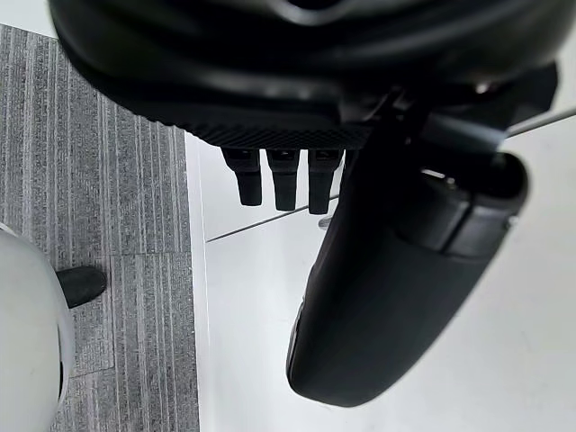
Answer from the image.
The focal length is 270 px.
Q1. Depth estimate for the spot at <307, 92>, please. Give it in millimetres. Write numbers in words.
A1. Forty-eight millimetres

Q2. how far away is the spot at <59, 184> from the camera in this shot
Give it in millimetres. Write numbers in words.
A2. Five hundred eight millimetres

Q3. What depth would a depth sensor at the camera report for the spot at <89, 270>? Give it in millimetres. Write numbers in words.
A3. Five hundred eleven millimetres

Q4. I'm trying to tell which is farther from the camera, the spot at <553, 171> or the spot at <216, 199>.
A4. The spot at <216, 199>

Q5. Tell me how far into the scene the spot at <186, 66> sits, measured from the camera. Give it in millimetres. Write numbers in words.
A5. Forty-five millimetres

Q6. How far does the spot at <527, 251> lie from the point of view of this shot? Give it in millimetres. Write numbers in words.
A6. One hundred thirty-eight millimetres

